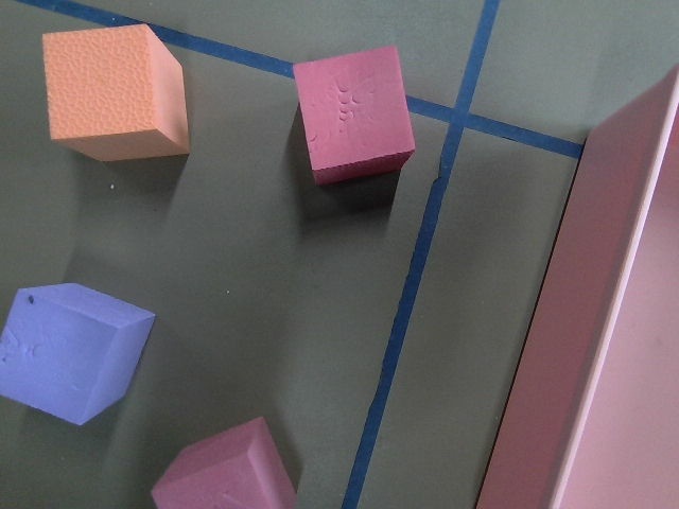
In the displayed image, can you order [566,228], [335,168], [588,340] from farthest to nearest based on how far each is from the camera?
[566,228]
[335,168]
[588,340]

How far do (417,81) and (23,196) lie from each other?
280mm

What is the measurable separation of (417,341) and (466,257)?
0.219 feet

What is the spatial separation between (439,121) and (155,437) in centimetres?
29.0

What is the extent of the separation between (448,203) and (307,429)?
0.182 meters

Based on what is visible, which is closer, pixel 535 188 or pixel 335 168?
pixel 335 168

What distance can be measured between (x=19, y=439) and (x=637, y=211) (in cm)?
40.3

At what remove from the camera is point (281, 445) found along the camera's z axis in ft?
1.096

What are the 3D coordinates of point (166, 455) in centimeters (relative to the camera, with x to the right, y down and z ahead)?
(-11.9, 13.8, 33.4)

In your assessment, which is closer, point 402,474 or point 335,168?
point 335,168

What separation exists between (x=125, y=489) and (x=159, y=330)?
11.1 centimetres

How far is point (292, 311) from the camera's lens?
334 mm

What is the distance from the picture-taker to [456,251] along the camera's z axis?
335 mm

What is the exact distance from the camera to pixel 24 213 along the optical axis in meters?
0.333

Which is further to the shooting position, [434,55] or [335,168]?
[434,55]

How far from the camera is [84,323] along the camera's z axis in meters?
0.275

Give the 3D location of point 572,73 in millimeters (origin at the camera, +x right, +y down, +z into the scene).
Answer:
(159, -123, 336)

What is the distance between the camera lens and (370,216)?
0.335 metres

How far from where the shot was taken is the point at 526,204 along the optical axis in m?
0.336

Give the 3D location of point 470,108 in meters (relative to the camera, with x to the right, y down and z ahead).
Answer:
(0.089, -0.099, 0.336)

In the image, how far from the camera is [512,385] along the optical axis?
334 millimetres

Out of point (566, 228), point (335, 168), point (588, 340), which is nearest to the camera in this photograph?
point (588, 340)

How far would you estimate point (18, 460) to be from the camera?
333 millimetres
